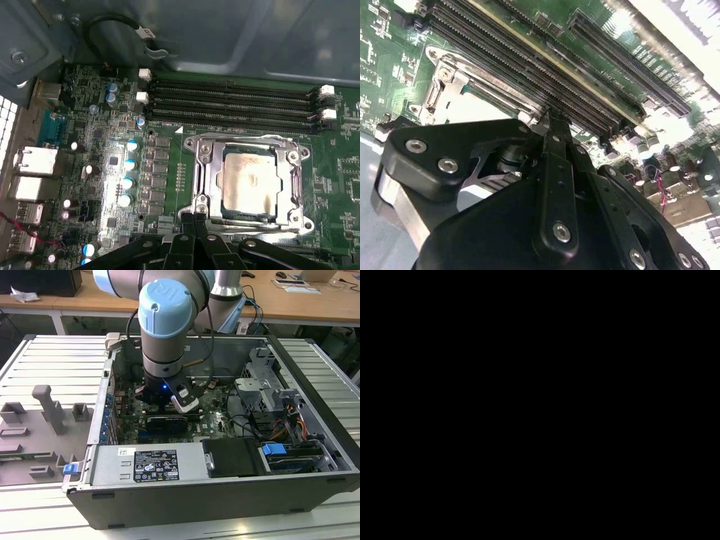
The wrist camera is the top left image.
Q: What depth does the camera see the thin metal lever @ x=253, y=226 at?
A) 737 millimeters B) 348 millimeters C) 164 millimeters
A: C
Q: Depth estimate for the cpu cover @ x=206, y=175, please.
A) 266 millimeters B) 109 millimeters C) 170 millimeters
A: C
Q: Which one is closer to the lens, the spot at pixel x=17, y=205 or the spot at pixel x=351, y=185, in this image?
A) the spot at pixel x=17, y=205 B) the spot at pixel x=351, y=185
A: A
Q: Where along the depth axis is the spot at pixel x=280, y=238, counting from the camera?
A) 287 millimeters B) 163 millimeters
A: B
